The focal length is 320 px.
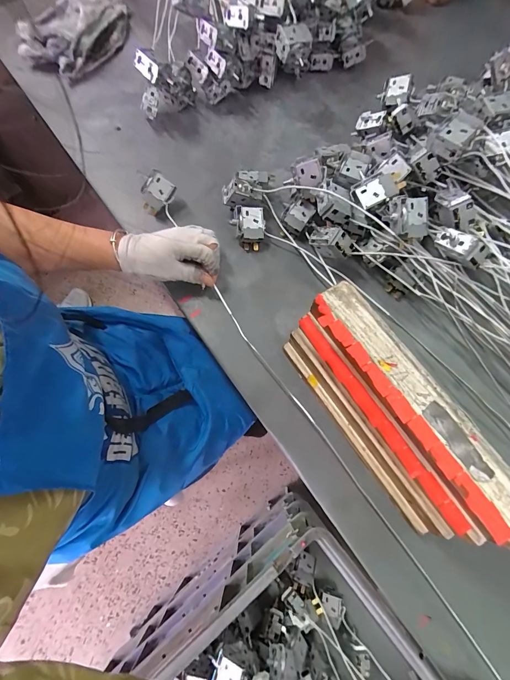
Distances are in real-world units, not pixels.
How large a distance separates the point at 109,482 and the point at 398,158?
0.561 metres

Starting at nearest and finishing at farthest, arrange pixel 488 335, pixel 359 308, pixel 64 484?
pixel 64 484 → pixel 359 308 → pixel 488 335

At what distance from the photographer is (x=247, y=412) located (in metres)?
0.636

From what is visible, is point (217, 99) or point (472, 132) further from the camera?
point (217, 99)

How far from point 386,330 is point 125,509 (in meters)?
0.433

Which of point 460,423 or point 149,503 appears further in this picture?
point 149,503

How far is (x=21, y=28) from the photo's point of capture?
0.601m

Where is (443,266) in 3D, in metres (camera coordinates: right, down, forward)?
(0.228, -0.089, 0.386)

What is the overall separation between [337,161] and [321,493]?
42.9 cm

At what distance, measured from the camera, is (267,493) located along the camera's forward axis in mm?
1009

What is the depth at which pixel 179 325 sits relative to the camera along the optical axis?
652 millimetres

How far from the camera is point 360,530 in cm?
35.1

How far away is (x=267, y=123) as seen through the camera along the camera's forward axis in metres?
0.541

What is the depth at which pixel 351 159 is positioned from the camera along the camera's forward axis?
16.60 inches

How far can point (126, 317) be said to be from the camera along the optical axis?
0.600m

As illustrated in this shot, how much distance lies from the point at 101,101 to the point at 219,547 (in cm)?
113.4

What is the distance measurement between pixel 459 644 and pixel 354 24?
0.904m

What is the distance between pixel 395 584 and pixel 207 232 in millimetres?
461

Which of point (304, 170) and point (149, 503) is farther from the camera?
point (149, 503)

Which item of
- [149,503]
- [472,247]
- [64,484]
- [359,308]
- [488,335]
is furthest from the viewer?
[149,503]

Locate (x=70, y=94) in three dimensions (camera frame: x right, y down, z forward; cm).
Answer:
(-33.5, -44.6, 57.8)

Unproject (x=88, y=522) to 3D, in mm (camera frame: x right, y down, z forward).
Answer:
(-218, 240, 418)

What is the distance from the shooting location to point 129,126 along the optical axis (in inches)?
21.55
